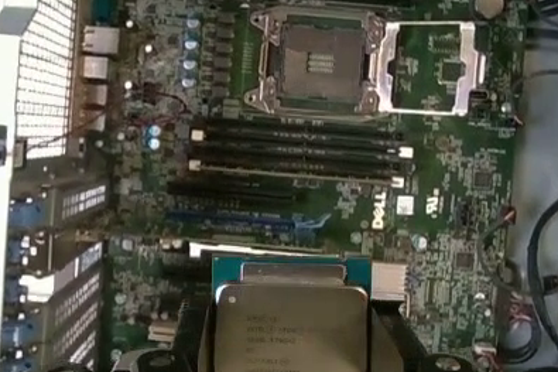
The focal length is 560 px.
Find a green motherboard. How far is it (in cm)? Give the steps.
Pixel: (310, 101)
Endpoints: (99, 141), (513, 141)
Size in pixels = 513 − 99 = 414 px
Physical size ≈ 29.4 cm
Distance from the camera = focal length × physical size ÷ size in pixels = 560 × 29.4 ÷ 414 = 39.8 cm
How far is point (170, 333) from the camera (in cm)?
38.5
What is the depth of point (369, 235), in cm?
39.9
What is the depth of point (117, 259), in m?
0.402
